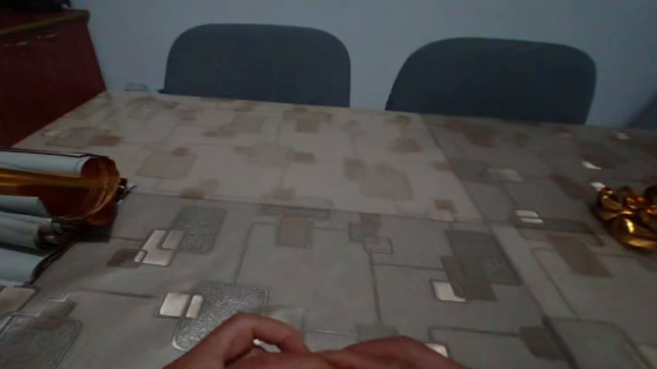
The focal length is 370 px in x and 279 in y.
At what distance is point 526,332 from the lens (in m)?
0.338

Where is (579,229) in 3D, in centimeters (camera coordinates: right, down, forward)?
(29.1, 7.0, 48.5)

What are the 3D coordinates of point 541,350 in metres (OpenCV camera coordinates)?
(0.165, 0.175, 0.323)

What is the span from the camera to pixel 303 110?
2.367 feet

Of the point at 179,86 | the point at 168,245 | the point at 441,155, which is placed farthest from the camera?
the point at 179,86

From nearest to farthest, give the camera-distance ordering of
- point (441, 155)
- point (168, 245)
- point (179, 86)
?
point (168, 245) → point (441, 155) → point (179, 86)

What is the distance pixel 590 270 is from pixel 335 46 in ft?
2.166

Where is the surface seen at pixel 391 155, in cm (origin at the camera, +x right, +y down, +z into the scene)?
(9.2, -6.2, 59.1)

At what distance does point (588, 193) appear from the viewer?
1.830ft

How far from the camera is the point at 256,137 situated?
1.928 feet

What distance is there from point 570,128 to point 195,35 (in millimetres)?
778

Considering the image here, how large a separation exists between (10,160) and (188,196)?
0.187 meters

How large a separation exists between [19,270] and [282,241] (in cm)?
24.5

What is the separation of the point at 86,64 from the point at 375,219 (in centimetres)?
159.4

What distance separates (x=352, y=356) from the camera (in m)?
0.197

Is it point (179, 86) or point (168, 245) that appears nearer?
point (168, 245)

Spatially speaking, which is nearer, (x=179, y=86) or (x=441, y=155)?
(x=441, y=155)

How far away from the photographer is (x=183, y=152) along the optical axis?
0.521 metres

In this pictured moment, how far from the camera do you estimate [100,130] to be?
1.804 feet

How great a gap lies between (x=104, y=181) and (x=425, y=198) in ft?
1.272

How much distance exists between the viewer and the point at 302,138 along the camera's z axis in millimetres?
605

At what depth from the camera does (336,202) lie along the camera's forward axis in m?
0.460
